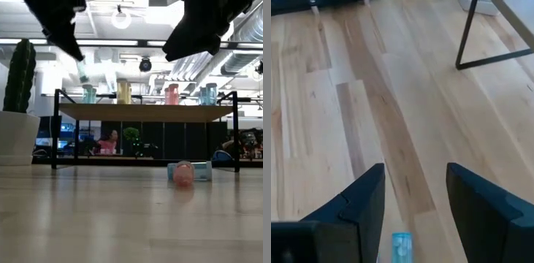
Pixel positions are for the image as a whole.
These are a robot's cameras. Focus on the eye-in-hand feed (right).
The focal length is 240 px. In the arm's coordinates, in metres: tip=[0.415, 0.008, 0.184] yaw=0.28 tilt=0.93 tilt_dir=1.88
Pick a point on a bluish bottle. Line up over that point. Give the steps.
Bluish bottle: at (399, 245)
Spot straight below the gripper: (412, 235)
Error right in the picture ≈ -0.014 m
Error up in the picture ≈ -0.010 m
Picture right, in the arm's axes = (cos(yaw), sin(yaw)) = (cos(0.28), sin(0.28)) = (0.961, 0.276)
Picture up, in the arm's axes = (-sin(yaw), cos(yaw)) = (-0.276, 0.961)
Move = error right · picture right + error up · picture up = -0.014 · (0.961, 0.276) + (-0.010) · (-0.276, 0.961) = (-0.011, -0.013) m
Goal = tip + move = (0.415, 0.008) + (-0.011, -0.013) = (0.404, -0.005) m
Length of the move = √((-0.011)² + (-0.013)²) = 0.017 m
Lined up before the move (within 0.02 m)? 0.017 < 0.02, so yes
